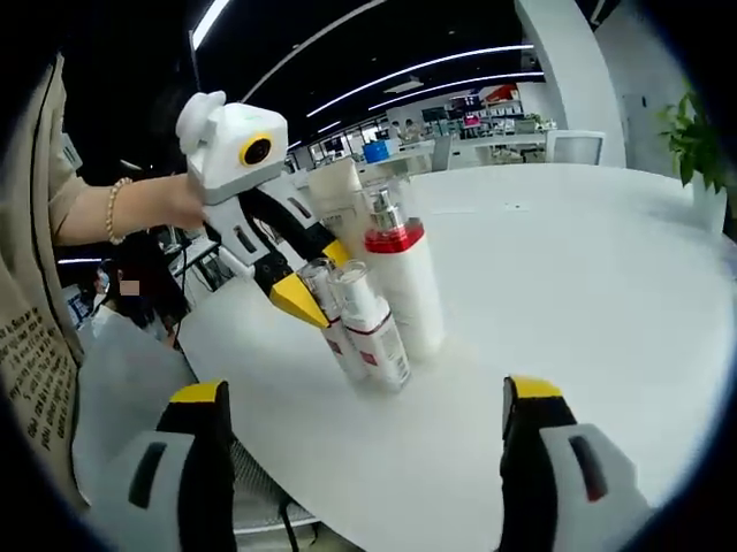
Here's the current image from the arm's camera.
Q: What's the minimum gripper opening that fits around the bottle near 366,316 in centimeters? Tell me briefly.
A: Edge to edge, the bottle near 366,316 spans 3.2 cm.
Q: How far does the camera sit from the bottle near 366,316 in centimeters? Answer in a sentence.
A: By my estimate, the bottle near 366,316 is 15.4 cm from the camera.
